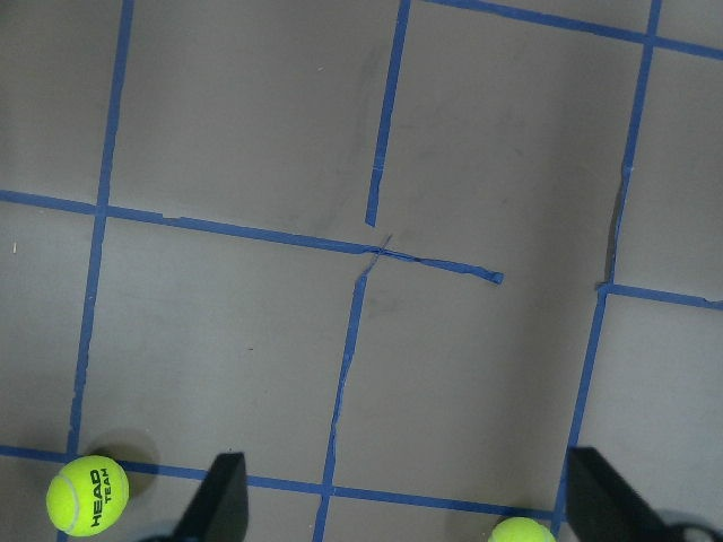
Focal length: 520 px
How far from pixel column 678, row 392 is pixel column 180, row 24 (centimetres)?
59.0 centimetres
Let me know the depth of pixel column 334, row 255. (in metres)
0.490 metres
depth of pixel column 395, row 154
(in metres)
0.486 metres
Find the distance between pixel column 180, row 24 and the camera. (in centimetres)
46.3 centimetres
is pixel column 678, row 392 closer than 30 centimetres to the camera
No
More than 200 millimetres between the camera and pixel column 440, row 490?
Yes
